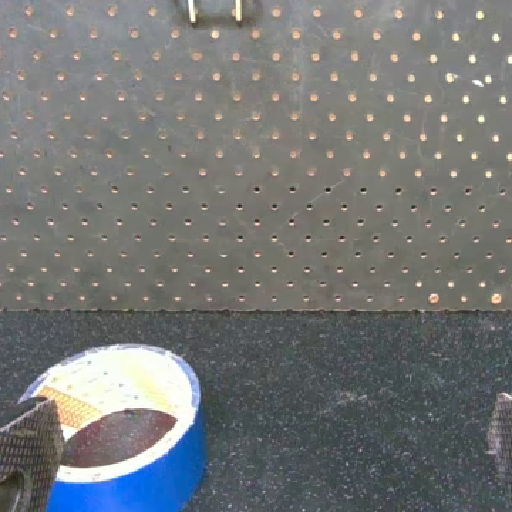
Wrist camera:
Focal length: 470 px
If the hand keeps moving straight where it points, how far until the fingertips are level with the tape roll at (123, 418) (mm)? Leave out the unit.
132
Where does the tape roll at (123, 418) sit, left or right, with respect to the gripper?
left
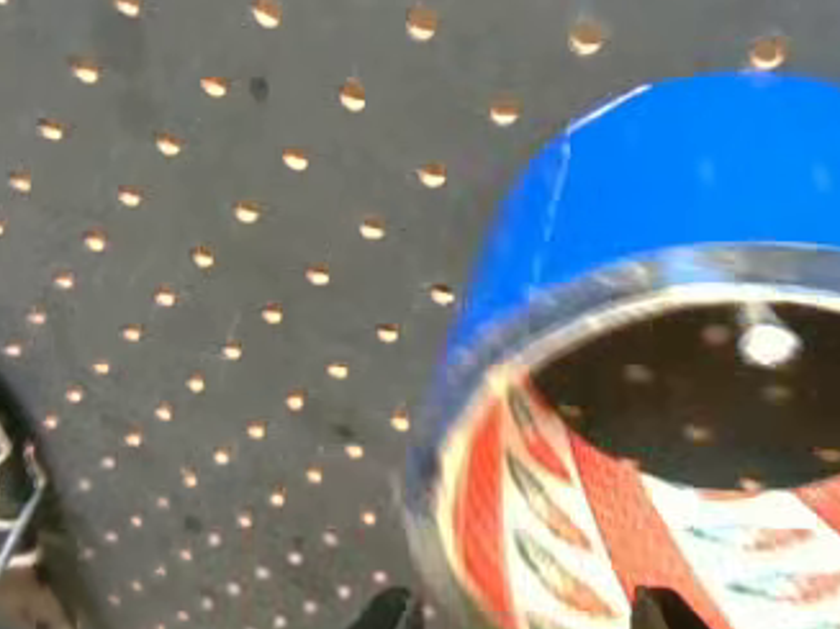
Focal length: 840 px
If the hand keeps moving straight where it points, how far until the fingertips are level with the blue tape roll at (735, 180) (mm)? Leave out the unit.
19
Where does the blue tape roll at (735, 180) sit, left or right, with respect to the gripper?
right
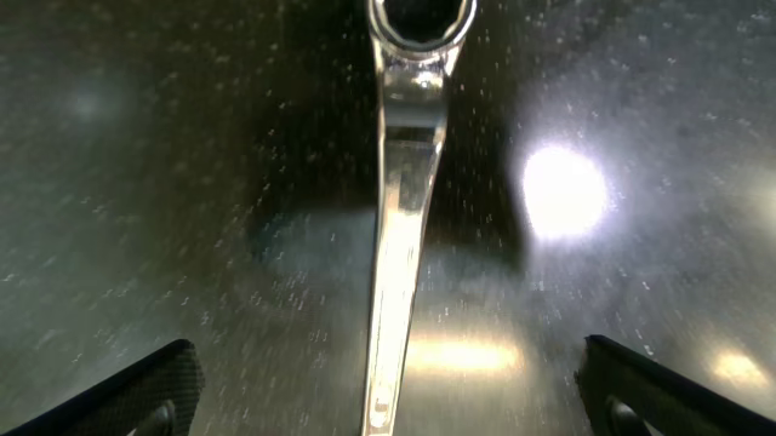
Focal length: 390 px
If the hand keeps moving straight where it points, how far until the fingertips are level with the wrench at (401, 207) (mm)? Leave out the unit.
18
